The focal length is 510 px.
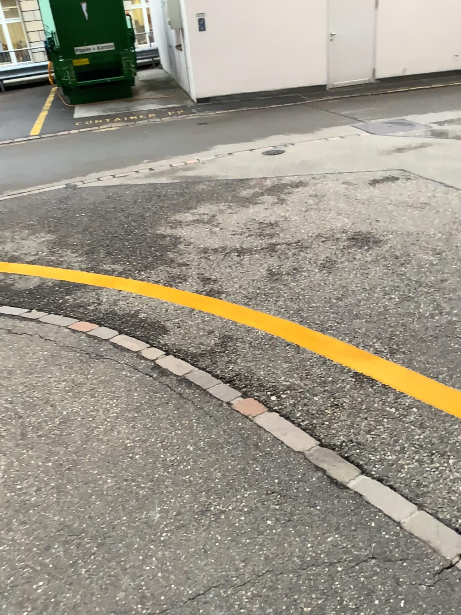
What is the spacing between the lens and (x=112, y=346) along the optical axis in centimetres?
273

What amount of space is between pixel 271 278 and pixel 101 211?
239 centimetres

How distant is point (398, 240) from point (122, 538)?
9.25 feet

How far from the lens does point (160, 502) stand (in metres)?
1.78

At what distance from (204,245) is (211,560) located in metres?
2.71

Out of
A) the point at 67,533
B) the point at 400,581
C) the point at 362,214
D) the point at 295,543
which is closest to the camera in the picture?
the point at 400,581

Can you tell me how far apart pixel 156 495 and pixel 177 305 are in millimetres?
1478

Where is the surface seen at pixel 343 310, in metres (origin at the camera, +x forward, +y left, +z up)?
(2.86, -0.64, -0.05)

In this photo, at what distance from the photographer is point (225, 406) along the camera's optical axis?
2.21 m

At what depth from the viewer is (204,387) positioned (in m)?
2.36

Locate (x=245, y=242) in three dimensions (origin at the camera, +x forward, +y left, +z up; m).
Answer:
(3.94, -0.12, 0.45)

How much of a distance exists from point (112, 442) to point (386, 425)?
111 cm

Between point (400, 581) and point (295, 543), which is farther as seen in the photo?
point (295, 543)

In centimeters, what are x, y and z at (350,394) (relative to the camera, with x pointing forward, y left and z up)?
(224, -53, -41)

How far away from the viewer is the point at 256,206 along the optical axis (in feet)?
15.4

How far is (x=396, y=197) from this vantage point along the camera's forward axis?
455 cm

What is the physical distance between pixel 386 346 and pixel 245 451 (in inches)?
38.2

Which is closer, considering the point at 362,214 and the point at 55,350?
the point at 55,350

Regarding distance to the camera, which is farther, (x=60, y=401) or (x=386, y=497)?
(x=60, y=401)

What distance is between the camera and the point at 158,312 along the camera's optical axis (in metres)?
3.07

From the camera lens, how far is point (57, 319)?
307cm

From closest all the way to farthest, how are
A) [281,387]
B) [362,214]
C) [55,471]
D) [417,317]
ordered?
[55,471], [281,387], [417,317], [362,214]

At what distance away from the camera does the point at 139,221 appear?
15.3 ft
